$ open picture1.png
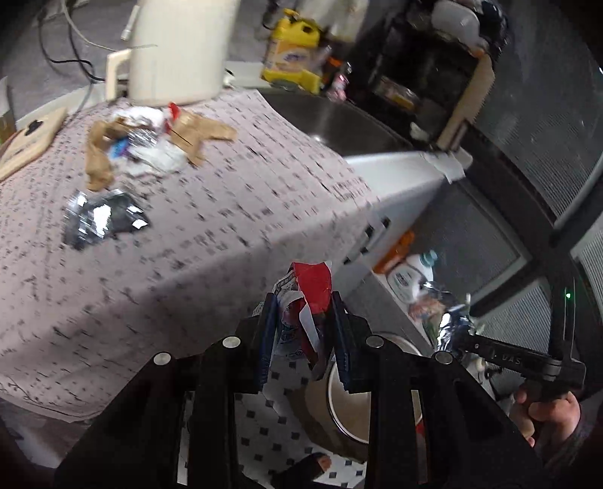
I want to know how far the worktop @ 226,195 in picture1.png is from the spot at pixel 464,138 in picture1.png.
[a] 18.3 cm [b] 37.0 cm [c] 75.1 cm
c
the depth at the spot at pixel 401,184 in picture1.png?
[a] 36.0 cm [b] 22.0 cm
a
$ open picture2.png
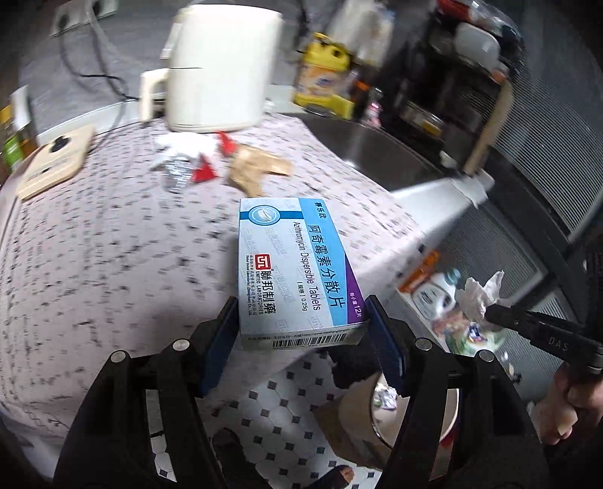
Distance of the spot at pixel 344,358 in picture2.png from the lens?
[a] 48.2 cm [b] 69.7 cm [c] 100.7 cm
c
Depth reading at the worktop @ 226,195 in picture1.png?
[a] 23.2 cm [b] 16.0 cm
a
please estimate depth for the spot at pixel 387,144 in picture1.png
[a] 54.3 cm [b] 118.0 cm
a
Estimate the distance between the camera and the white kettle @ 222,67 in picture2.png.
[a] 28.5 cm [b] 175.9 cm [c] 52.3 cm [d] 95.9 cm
a
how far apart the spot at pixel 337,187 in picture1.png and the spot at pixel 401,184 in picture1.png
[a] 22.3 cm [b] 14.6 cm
b
